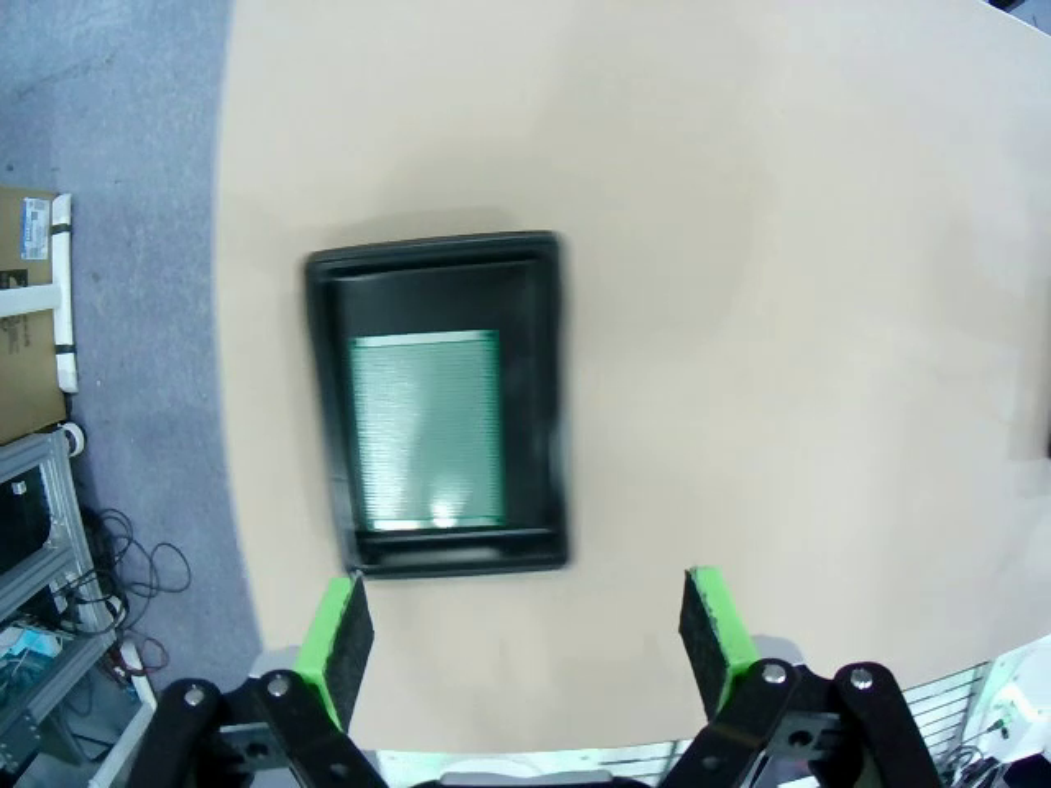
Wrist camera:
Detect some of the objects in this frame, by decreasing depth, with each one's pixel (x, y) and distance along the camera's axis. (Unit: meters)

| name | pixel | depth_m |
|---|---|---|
| metal frame | [66, 555] | 1.101 |
| white tube | [61, 206] | 1.047 |
| black plastic tray | [506, 283] | 0.318 |

